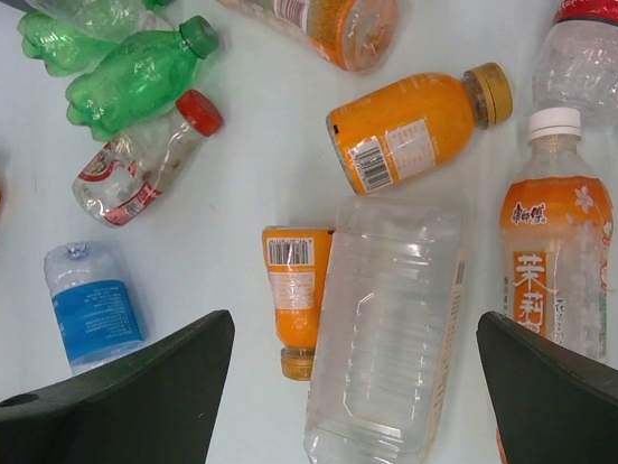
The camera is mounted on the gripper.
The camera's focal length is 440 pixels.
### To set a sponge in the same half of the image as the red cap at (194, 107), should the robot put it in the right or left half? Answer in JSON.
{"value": "left"}

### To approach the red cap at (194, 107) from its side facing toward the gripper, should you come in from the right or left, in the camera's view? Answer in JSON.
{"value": "right"}

